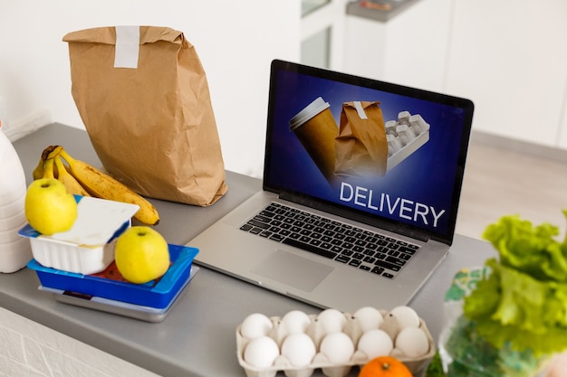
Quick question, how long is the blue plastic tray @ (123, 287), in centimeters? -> 20.0 centimeters
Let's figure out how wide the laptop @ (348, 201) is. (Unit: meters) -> 0.334 meters
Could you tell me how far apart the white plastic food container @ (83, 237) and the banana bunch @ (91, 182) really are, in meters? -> 0.209 meters
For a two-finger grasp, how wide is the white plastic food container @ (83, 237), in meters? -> 0.108 meters
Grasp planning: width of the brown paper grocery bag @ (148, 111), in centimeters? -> 20.0 centimeters
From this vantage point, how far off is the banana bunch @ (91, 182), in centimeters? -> 170.2 centimeters
